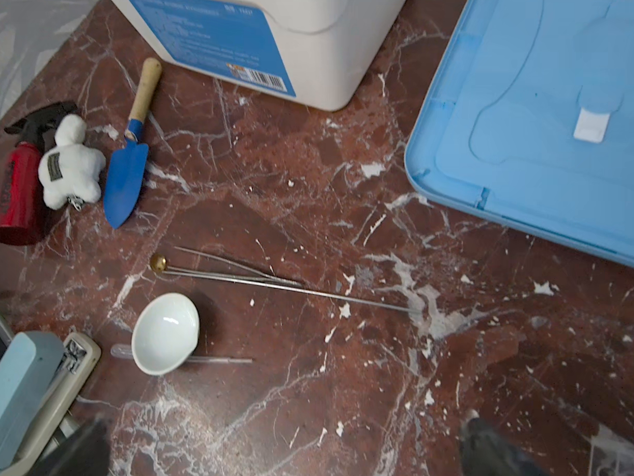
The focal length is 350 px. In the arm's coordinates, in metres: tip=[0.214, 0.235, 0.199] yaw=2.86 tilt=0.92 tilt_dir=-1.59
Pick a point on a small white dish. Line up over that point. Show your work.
Small white dish: pixel (166, 328)
Where the gripper would land: (357, 409)
Error right in the picture: about -0.164 m
Error up in the picture: about 0.062 m
Picture right, in the arm's axes = (cos(yaw), sin(yaw)) = (cos(2.86), sin(2.86)) = (-0.961, 0.278)
Picture up, in the arm's axes = (-sin(yaw), cos(yaw)) = (-0.278, -0.961)
Move = error right * picture right + error up * picture up = -0.164 * (-0.961, 0.278) + 0.062 * (-0.278, -0.961) = (0.140, -0.105) m
Goal = tip + move = (0.214, 0.235) + (0.140, -0.105) = (0.354, 0.130) m
Length of the move = sqrt(0.140^2 + (-0.105)^2) = 0.175 m
Lined up already (within 0.02 m)? 0.175 >= 0.02, so no
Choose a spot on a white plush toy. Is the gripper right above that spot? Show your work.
White plush toy: pixel (70, 166)
Where the gripper would land: (357, 409)
Error right in the picture: about -0.291 m
Error up in the picture: about 0.230 m
Picture right, in the arm's axes = (cos(yaw), sin(yaw)) = (cos(2.86), sin(2.86)) = (-0.961, 0.278)
Picture up, in the arm's axes = (-sin(yaw), cos(yaw)) = (-0.278, -0.961)
Move = error right * picture right + error up * picture up = -0.291 * (-0.961, 0.278) + 0.230 * (-0.278, -0.961) = (0.216, -0.302) m
Goal = tip + move = (0.214, 0.235) + (0.216, -0.302) = (0.430, -0.067) m
Length of the move = sqrt(0.216^2 + (-0.302)^2) = 0.371 m
Lined up (within 0.02 m)? 0.371 >= 0.02, so no
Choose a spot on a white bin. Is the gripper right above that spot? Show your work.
White bin: pixel (267, 4)
Where the gripper would land: (357, 409)
Error right in the picture: about -0.026 m
Error up in the picture: about 0.249 m
Picture right, in the arm's axes = (cos(yaw), sin(yaw)) = (cos(2.86), sin(2.86)) = (-0.961, 0.278)
Picture up, in the arm's axes = (-sin(yaw), cos(yaw)) = (-0.278, -0.961)
Move = error right * picture right + error up * picture up = -0.026 * (-0.961, 0.278) + 0.249 * (-0.278, -0.961) = (-0.044, -0.247) m
Goal = tip + move = (0.214, 0.235) + (-0.044, -0.247) = (0.170, -0.012) m
Length of the move = sqrt((-0.044)^2 + (-0.247)^2) = 0.251 m
Lined up (within 0.02 m)? 0.251 >= 0.02, so no
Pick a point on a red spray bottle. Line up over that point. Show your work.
Red spray bottle: pixel (18, 218)
Where the gripper would land: (357, 409)
Error right in the picture: about -0.353 m
Error up in the picture: about 0.180 m
Picture right, in the arm's axes = (cos(yaw), sin(yaw)) = (cos(2.86), sin(2.86)) = (-0.961, 0.278)
Picture up, in the arm's axes = (-sin(yaw), cos(yaw)) = (-0.278, -0.961)
Move = error right * picture right + error up * picture up = -0.353 * (-0.961, 0.278) + 0.180 * (-0.278, -0.961) = (0.289, -0.271) m
Goal = tip + move = (0.214, 0.235) + (0.289, -0.271) = (0.503, -0.036) m
Length of the move = sqrt(0.289^2 + (-0.271)^2) = 0.396 m
Lined up already (within 0.02 m)? 0.396 >= 0.02, so no
